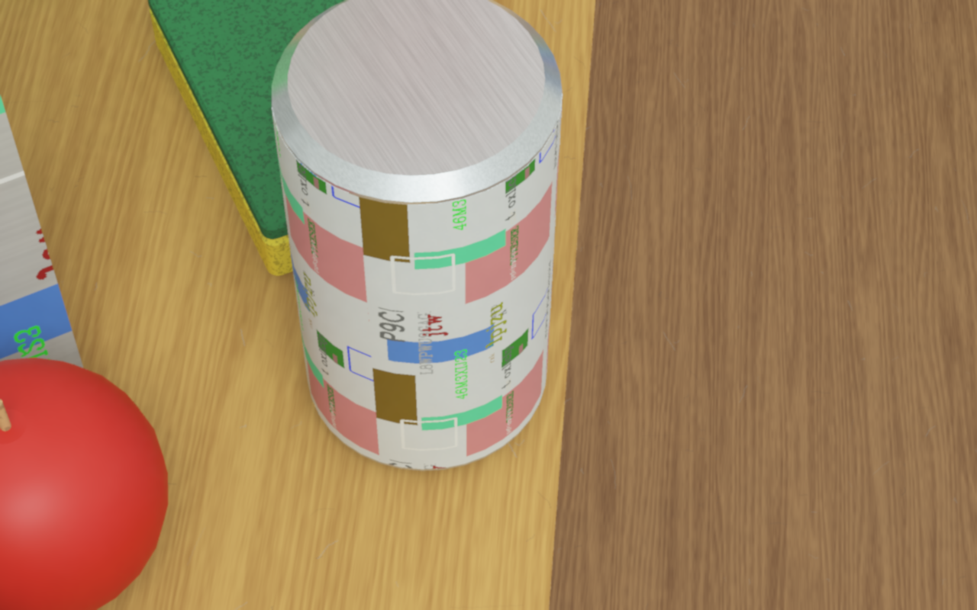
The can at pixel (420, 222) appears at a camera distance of 41.3 cm.
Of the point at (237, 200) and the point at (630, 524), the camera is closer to the point at (237, 200).
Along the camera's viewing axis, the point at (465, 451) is 49.6 cm out.
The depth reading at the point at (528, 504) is 49.9 cm.
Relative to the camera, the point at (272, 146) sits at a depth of 54.0 cm.
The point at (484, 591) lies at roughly 48.4 cm from the camera.
